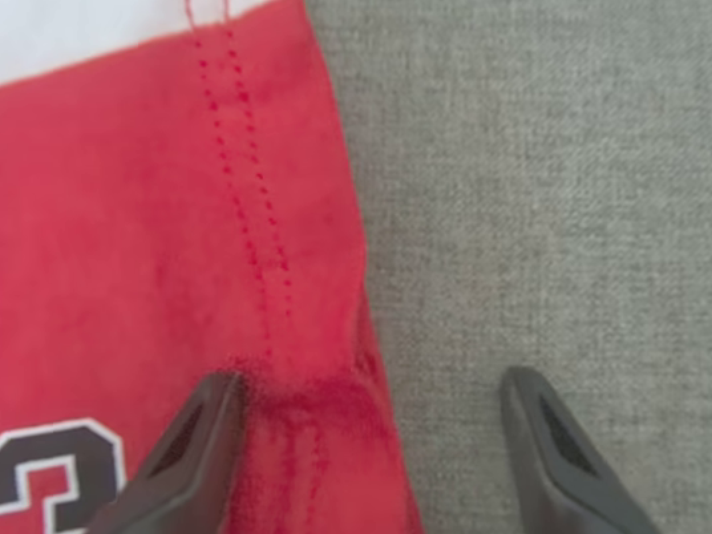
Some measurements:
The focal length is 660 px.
the spot at [500, 274] distance to camera (cm): 10.1
the spot at [500, 274] distance from the spot at [594, 150] (cm): 2.6
the spot at [624, 278] z distance from camera (cm): 9.9
the spot at [56, 282] distance to camera (cm): 11.1
estimated 3D distance, the spot at [624, 278] to the spot at [437, 247] (cm): 2.9
estimated depth of the spot at [594, 150] (cm): 10.7
estimated 3D distance, the spot at [187, 377] to the spot at [346, 117] (cm): 5.0
